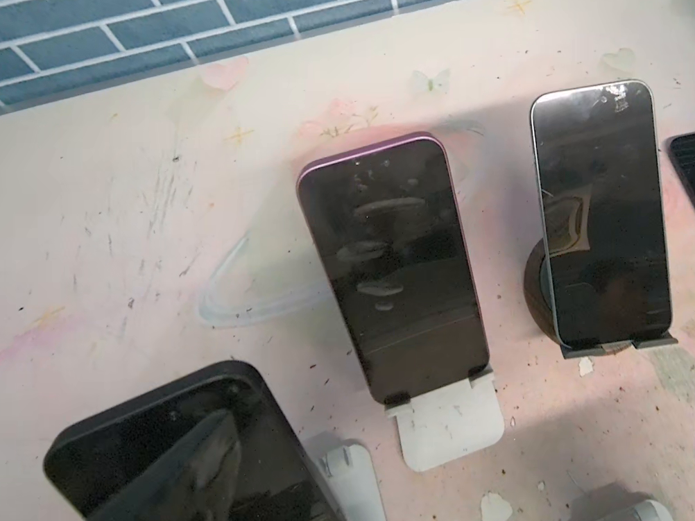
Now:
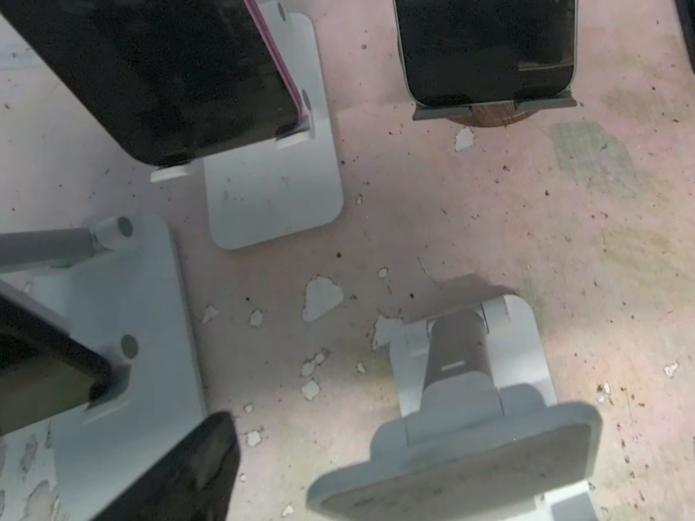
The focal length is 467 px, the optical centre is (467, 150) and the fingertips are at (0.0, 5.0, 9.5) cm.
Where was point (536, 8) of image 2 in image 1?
[644, 281]
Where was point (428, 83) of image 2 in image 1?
[573, 332]
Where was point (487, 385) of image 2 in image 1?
out of view
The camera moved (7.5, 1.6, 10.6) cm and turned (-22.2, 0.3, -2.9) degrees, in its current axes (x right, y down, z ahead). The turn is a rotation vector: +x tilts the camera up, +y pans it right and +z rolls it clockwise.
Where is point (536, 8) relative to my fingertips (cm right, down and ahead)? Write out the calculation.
In image 1: (644, 281)
Lens distortion: small
With the camera's turn undone = (644, 281) rotated by (22.2, -0.3, 2.9) degrees = (633, 105)
Disparity in x = 633 - 536 = 97 px
Pixels from centre = 633 - 467 = 166 px
Depth = (focal length * move right - pixels from centre * move ahead) / disparity = (467 * 7.5 - 166 * 10.6) / 97 = (3502.5 - 1759.6) / 97 = 1742.9 / 97 = 18.0 cm
Right of the camera ≈ 2.7 cm
Down from the camera ≈ -5.1 cm
From the fingertips = (right, down, depth) - fingertips = (2.7, -5.1, 18.0) - (0.0, 5.0, 9.5) = (2.7, -10.1, 8.5) cm
Between the fingers? no
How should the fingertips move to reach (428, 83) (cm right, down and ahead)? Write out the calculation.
In image 1: (573, 332)
Lens distortion: small
With the camera's turn undone = (573, 332) rotated by (22.2, -0.3, 2.9) degrees = (559, 147)
Disparity in x = 559 - 428 = 131 px
Pixels from centre = 559 - 467 = 92 px
Depth = (focal length * move right - pixels from centre * move ahead) / disparity = (467 * 7.5 - 92 * 10.6) / 131 = (3502.5 - 975.2) / 131 = 2527.3 / 131 = 19.3 cm
Right of the camera ≈ -1.6 cm
Down from the camera ≈ -2.6 cm
From the fingertips = (right, down, depth) - fingertips = (-1.6, -2.6, 19.3) - (0.0, 5.0, 9.5) = (-1.6, -7.6, 9.8) cm
Between the fingers? no
